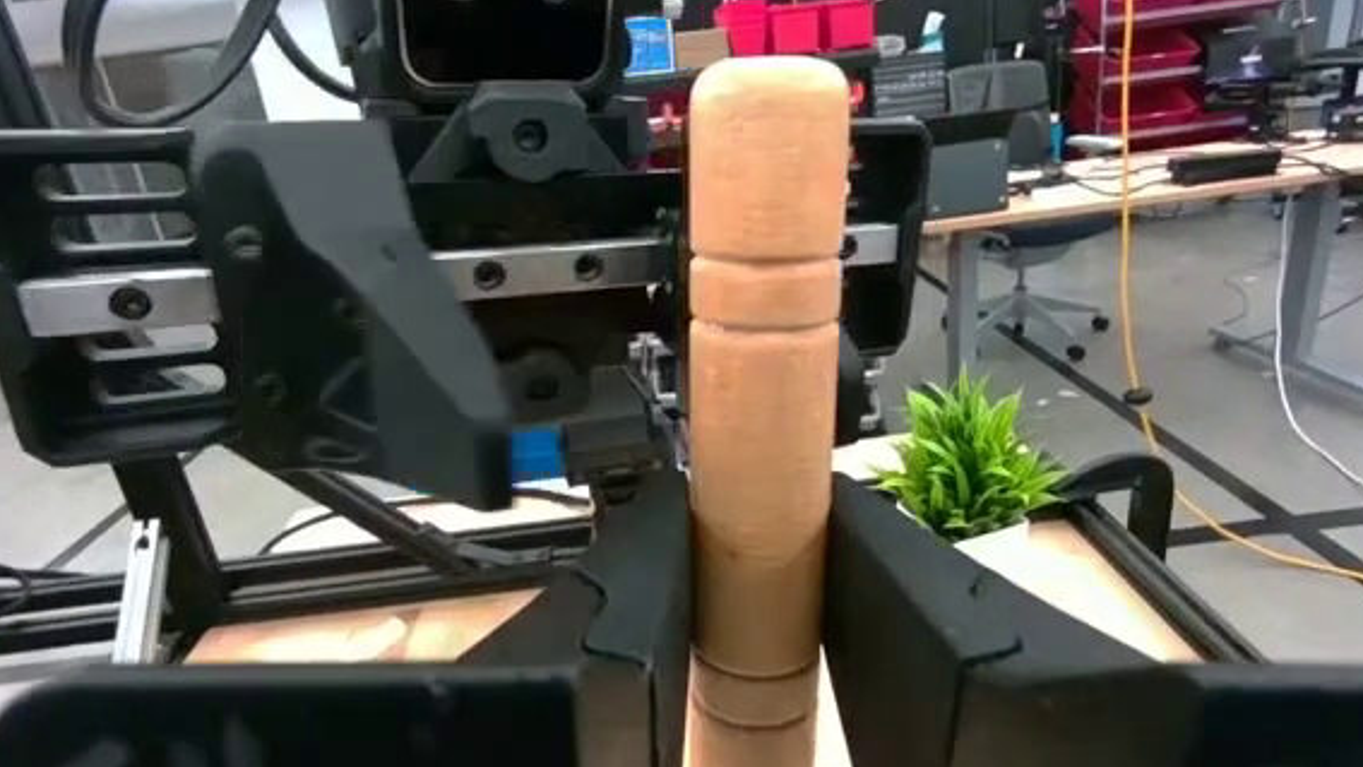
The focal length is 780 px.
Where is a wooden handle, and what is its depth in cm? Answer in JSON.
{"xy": [770, 102], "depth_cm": 8.0}
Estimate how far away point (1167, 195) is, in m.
2.099
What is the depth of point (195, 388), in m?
0.149
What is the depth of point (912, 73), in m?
4.274
